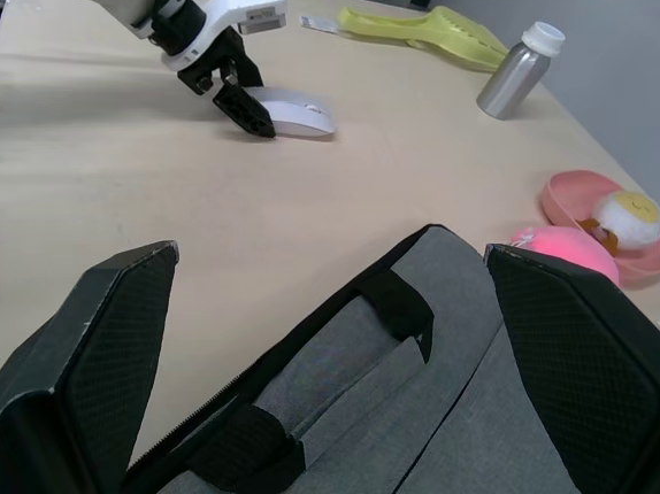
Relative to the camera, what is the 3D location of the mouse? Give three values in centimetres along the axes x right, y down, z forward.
[0.6, -9.7, 43.4]
